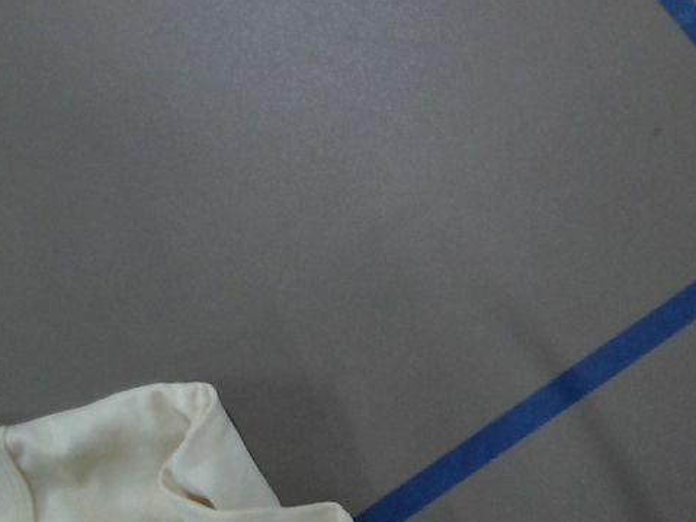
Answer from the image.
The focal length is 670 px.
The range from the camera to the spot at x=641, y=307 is 0.22 meters.
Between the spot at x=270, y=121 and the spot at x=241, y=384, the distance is 0.09 meters.
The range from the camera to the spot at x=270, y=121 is 0.24 meters.
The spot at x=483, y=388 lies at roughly 0.22 meters from the camera.
